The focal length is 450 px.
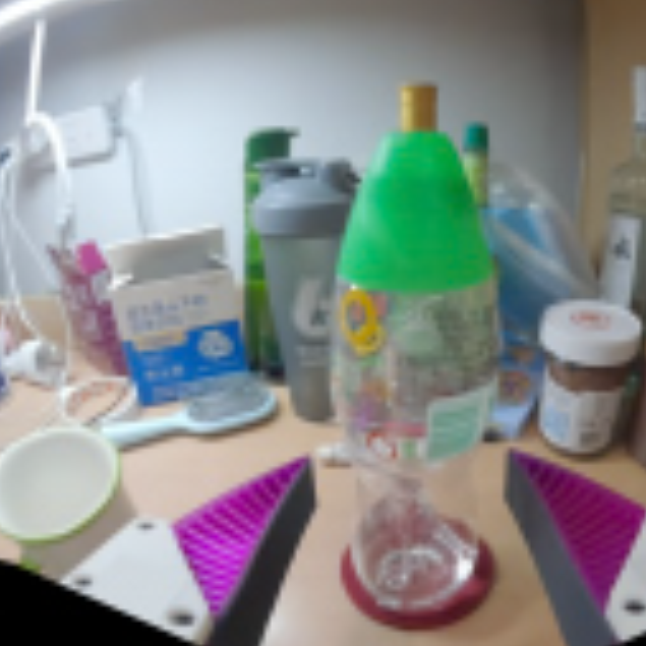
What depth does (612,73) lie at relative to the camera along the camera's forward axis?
0.362m

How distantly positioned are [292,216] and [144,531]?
248 millimetres

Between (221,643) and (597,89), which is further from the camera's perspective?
(597,89)

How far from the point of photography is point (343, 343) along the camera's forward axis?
0.157 m

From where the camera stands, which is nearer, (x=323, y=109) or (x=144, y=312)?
(x=144, y=312)

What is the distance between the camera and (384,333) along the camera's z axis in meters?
0.143

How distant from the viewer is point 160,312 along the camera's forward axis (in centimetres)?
40.2

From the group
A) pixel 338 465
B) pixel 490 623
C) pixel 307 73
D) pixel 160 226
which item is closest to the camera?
pixel 490 623

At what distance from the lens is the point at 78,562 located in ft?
0.574

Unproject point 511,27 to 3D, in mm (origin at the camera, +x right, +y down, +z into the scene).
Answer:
(248, -418, 485)

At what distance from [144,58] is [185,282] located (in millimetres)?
382

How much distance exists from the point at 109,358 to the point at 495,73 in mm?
621

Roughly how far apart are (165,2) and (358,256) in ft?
1.984

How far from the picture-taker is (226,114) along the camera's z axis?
55.7cm

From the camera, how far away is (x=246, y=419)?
38.8cm

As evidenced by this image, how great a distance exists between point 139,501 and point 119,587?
264mm

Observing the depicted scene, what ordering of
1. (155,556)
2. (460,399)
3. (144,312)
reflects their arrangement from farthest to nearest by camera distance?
(144,312) → (460,399) → (155,556)

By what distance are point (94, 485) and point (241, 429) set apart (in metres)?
0.169

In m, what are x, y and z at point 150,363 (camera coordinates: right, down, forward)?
(-0.172, 0.042, 0.415)

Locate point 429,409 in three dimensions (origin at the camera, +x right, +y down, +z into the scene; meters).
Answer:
(0.034, 0.029, 0.142)

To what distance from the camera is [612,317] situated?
0.951 ft

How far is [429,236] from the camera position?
0.440 ft

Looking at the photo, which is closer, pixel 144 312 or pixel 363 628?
pixel 363 628
